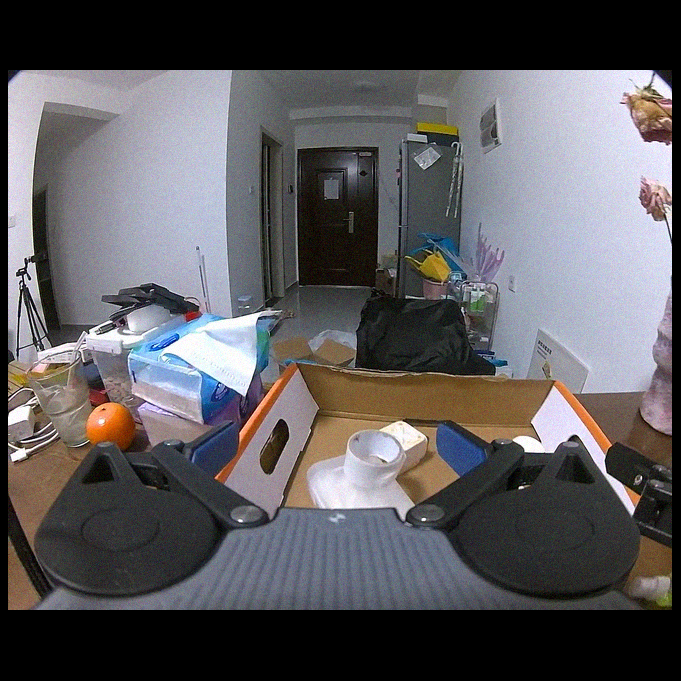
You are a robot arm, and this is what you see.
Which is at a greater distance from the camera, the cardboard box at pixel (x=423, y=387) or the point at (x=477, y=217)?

the point at (x=477, y=217)

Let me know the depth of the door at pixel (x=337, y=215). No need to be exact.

14 ft

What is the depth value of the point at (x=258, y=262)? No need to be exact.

10 ft

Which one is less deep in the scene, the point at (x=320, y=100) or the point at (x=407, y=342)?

the point at (x=407, y=342)

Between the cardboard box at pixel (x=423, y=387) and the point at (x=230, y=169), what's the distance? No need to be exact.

8 ft

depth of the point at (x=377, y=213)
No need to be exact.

13 ft

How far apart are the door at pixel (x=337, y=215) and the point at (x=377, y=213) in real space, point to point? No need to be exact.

2 ft

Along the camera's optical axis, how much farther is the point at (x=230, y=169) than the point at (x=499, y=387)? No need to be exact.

6 ft

